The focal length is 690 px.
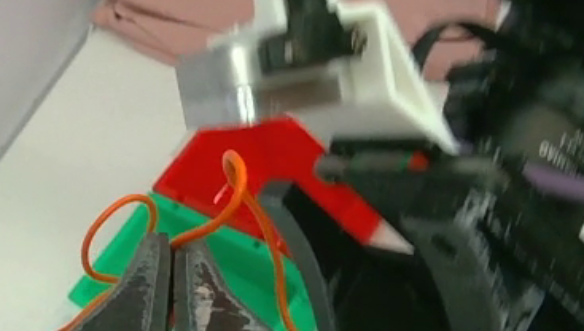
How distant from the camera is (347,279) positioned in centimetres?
25.2

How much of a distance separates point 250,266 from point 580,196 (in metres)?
0.388

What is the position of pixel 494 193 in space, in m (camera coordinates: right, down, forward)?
(0.048, 0.007, 0.177)

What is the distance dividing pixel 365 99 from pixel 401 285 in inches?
3.72

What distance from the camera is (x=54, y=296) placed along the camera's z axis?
662mm

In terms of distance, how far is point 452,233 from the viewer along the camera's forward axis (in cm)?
17.9

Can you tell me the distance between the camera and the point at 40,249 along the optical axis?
0.703 metres

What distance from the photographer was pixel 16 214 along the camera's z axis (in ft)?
2.433

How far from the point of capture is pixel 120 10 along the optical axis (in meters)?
0.866

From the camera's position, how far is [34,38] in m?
0.848

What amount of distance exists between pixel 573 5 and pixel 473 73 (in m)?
0.042

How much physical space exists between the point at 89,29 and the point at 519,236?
830 mm

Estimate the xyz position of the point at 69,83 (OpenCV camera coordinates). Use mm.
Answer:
(-289, -106, 857)

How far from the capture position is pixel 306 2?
0.177 m

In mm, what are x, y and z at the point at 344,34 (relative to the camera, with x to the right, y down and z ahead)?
(13, -35, 185)

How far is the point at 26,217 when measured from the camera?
0.736 meters
